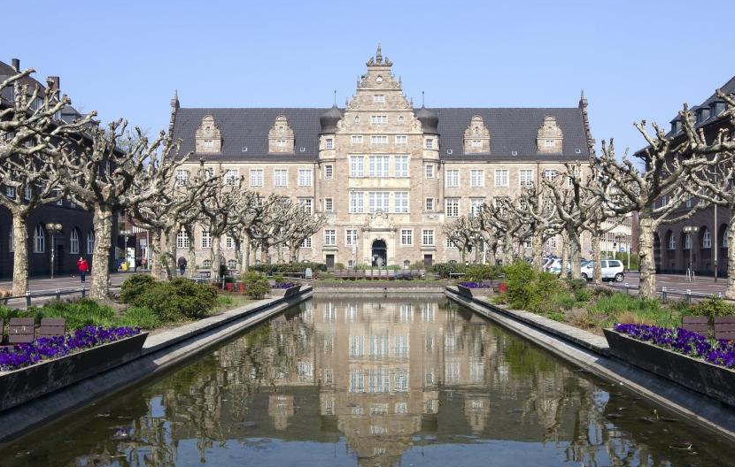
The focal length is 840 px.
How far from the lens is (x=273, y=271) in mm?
57324

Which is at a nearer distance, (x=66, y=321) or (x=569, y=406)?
(x=569, y=406)

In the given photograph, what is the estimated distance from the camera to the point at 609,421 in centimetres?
1217

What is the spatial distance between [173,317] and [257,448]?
560 inches

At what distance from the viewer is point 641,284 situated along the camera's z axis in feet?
85.5

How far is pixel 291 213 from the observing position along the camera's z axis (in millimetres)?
69943

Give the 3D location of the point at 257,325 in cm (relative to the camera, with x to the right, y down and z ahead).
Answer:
(-369, 307, 2844)

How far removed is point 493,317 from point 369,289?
67.8ft

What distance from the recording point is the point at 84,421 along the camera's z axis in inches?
481

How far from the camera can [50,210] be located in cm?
6378

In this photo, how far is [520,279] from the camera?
30.1 metres

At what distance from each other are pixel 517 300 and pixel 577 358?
11.4 m

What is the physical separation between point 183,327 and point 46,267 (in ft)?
153

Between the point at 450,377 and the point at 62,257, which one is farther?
the point at 62,257

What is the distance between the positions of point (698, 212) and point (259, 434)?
60793 mm

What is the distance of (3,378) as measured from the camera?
11128 mm

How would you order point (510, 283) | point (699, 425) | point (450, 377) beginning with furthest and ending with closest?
point (510, 283) → point (450, 377) → point (699, 425)

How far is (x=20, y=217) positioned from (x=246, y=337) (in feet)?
30.0

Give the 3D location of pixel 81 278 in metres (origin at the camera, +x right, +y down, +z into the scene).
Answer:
(-16.94, 2.64, 50.36)

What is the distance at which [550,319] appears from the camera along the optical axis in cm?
2550

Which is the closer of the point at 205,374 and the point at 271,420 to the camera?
the point at 271,420

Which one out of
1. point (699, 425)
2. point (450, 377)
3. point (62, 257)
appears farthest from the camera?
point (62, 257)

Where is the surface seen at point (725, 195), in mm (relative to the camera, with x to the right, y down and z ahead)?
(12625, -1360, 29516)
